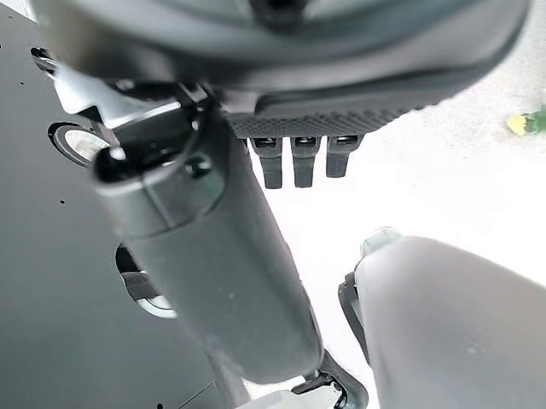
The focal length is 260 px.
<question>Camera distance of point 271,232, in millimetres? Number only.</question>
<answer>66</answer>
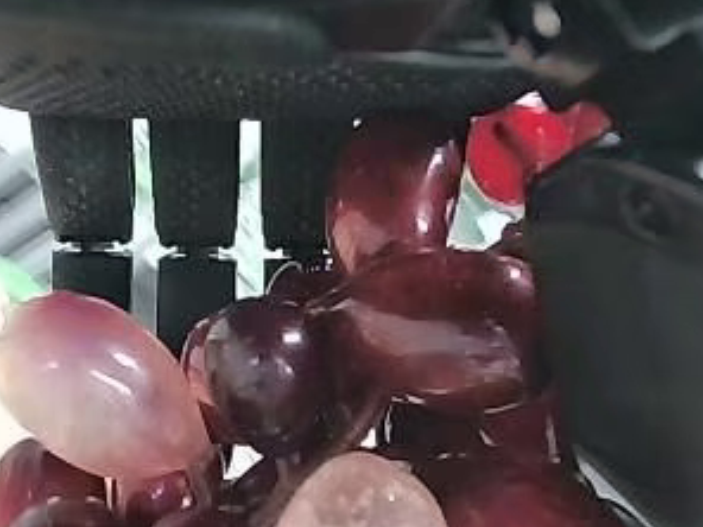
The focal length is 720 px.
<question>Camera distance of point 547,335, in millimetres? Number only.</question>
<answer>76</answer>
